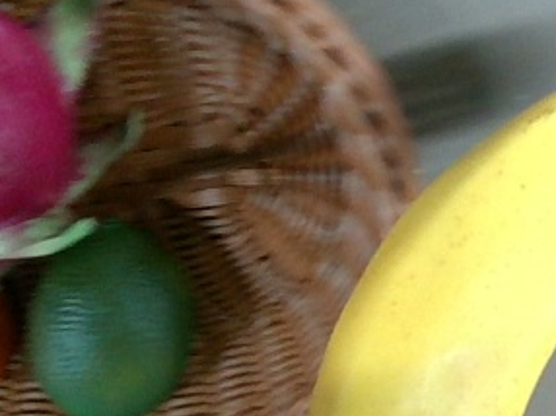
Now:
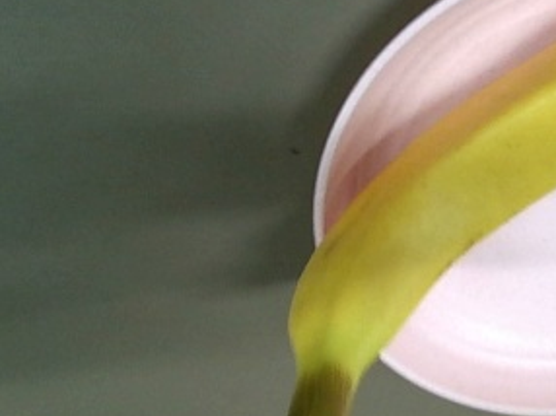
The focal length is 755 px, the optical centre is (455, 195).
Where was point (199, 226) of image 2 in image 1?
out of view
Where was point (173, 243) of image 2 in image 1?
out of view
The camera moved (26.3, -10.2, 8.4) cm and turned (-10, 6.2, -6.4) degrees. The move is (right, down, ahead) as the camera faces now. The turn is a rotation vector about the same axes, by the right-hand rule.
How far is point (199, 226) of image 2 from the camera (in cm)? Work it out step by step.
Same point in image 1: out of view, so can't triangulate
Depth by eye ~ 26.9 cm
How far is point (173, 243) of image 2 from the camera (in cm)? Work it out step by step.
Same point in image 1: out of view, so can't triangulate
Depth by eye ~ 27.3 cm
